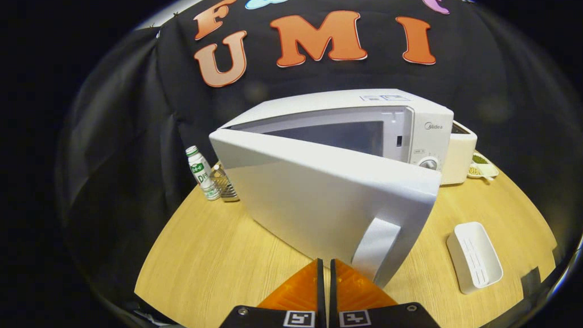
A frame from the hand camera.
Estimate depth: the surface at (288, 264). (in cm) ~29 cm
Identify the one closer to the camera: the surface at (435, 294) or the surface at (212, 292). The surface at (435, 294)
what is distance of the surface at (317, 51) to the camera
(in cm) ~59 cm
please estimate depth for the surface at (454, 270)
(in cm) ~18 cm
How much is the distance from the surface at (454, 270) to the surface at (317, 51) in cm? ~84 cm
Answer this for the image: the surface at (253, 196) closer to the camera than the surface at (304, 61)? Yes
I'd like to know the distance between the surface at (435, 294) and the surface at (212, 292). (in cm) ~41 cm
